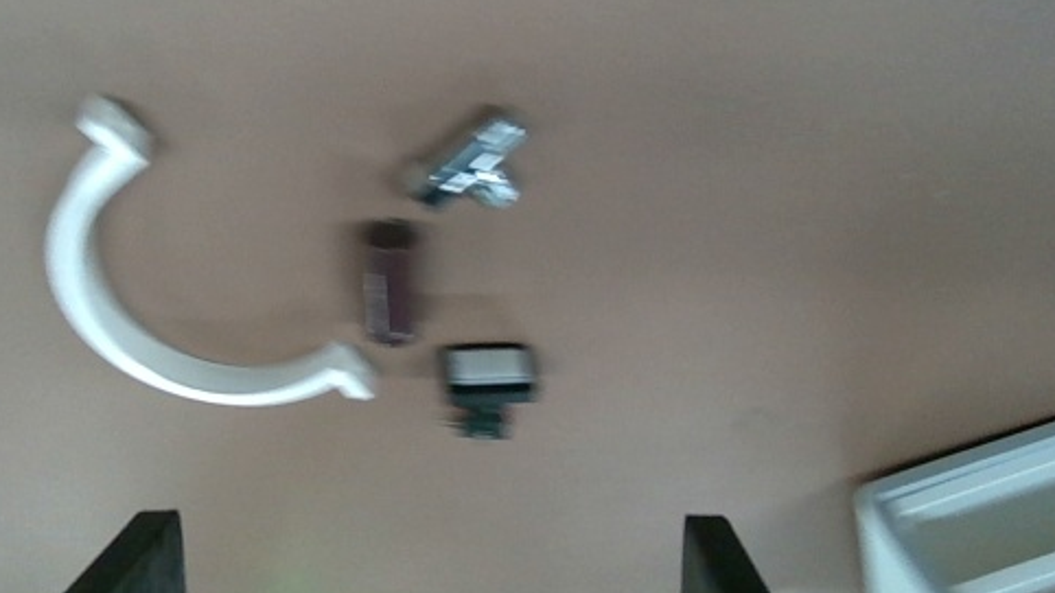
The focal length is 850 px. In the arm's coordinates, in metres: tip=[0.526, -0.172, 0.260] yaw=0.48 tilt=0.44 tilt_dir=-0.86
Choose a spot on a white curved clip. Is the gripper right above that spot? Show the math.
White curved clip: at (121, 145)
Going straight down, the gripper lands at: (396, 92)
Gap right in the image ≈ -0.123 m
Gap up in the image ≈ -0.011 m
Image right, in the arm's axes = (cos(yaw), sin(yaw)) = (cos(0.48), sin(0.48)) = (0.887, 0.462)
Image up, in the arm's axes = (-sin(yaw), cos(yaw)) = (-0.462, 0.887)
Move = gap right × image right + gap up × image up = -0.123 × (0.887, 0.462) + (-0.011) × (-0.462, 0.887) = (-0.104, -0.067) m
New position = tip + move = (0.526, -0.172) + (-0.104, -0.067) = (0.422, -0.239) m
Distance to move = √((-0.104)² + (-0.067)²) = 0.124 m
Lined up (within 0.02 m)? 0.124 ≥ 0.02, so no
